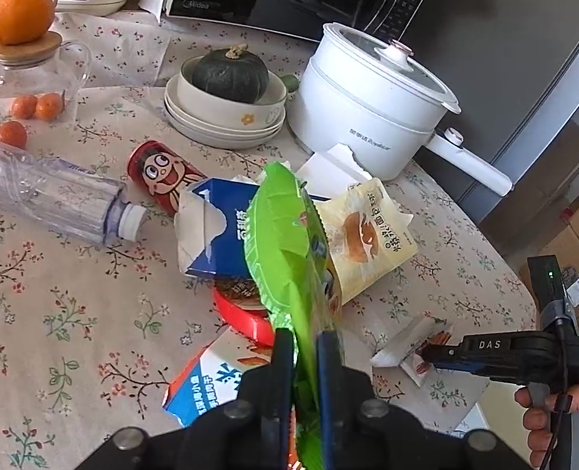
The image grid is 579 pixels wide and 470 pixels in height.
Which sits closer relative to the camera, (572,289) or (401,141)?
(401,141)

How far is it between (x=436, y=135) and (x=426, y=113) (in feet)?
0.358

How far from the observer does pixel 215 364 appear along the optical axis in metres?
0.221

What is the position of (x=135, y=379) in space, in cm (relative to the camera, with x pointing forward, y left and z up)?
(22.9, 11.6, -10.6)

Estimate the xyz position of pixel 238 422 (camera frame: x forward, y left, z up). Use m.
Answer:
(0.071, 0.012, -0.042)

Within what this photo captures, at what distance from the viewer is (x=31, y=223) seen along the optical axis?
0.272m

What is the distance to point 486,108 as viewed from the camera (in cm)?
63.5

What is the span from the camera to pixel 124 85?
1.617ft

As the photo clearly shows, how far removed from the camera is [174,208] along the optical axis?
324 mm

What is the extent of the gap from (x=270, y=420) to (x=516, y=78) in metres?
0.770

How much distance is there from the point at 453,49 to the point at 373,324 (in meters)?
0.685

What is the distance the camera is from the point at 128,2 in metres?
0.484

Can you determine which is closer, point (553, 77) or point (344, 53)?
point (344, 53)

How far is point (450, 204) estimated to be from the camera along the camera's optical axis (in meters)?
0.610

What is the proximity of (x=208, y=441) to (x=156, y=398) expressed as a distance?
19.7 cm

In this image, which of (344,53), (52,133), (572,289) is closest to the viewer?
(52,133)

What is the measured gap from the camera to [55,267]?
258 mm

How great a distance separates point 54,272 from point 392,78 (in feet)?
1.403

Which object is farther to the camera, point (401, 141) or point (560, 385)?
point (401, 141)

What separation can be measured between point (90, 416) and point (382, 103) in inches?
18.15

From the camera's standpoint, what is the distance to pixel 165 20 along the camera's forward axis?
0.468m

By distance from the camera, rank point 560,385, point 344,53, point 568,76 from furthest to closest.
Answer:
point 568,76
point 344,53
point 560,385

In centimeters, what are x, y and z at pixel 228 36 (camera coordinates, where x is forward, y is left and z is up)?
(52.0, 10.4, 33.4)
